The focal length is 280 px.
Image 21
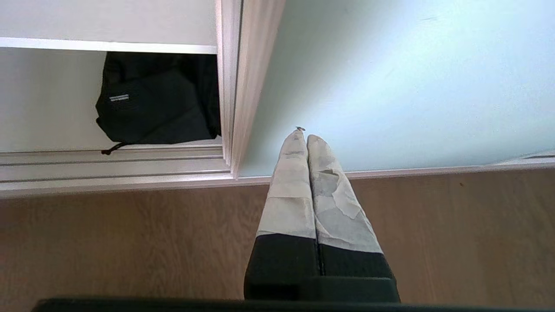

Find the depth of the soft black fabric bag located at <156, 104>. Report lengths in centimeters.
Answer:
69.8
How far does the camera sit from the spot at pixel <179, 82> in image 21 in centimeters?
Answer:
65.3
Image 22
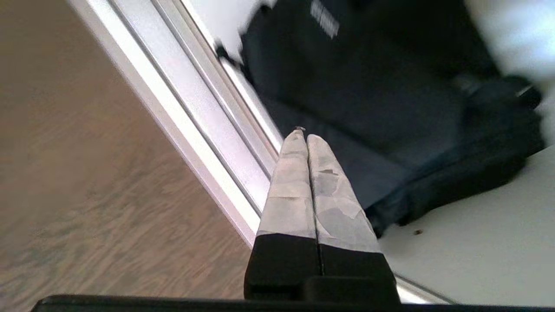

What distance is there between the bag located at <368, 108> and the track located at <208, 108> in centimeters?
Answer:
20.4
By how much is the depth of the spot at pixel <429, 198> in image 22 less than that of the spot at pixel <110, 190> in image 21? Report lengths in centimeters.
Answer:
40.3
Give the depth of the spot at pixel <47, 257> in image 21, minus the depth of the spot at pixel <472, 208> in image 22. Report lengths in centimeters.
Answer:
33.8
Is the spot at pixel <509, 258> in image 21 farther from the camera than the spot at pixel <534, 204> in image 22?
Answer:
yes
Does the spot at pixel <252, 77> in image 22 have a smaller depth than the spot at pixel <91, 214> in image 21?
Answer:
yes
